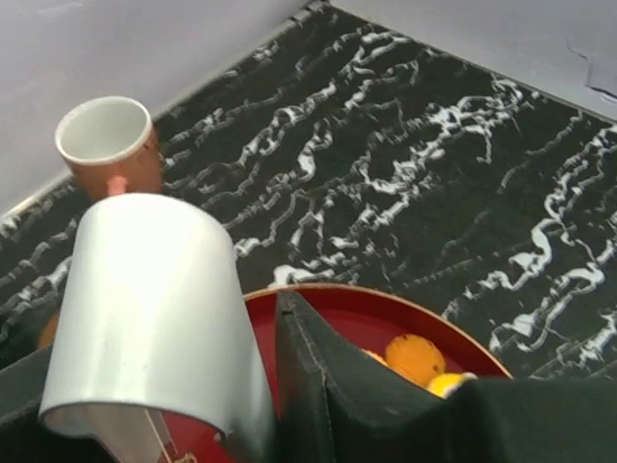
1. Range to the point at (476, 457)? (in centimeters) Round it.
Close to 4 centimeters.
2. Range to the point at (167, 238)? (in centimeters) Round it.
Close to 9 centimeters.
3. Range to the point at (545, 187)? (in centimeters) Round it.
Close to 54 centimeters.
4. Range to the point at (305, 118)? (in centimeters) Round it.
Close to 61 centimeters.
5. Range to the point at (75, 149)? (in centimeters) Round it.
Close to 46 centimeters.
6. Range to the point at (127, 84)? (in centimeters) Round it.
Close to 63 centimeters.
